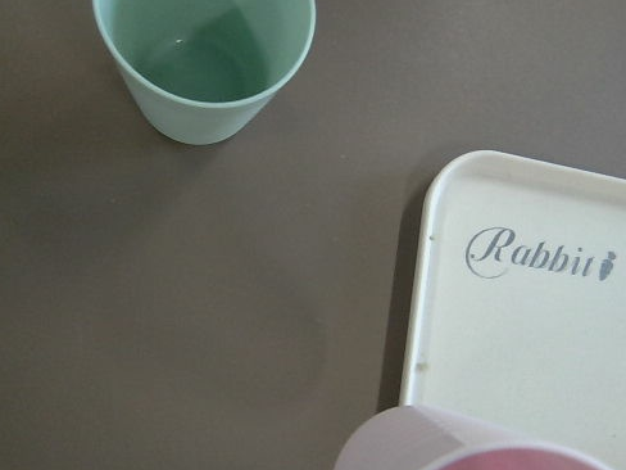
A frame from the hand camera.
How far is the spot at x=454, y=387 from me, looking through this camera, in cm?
approximately 29.7 cm
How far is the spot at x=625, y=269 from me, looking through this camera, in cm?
approximately 32.9 cm
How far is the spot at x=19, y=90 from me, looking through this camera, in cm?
approximately 26.7 cm
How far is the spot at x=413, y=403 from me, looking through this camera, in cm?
approximately 28.7 cm
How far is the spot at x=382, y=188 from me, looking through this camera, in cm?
approximately 30.3 cm
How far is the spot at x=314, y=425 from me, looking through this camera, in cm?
approximately 27.9 cm
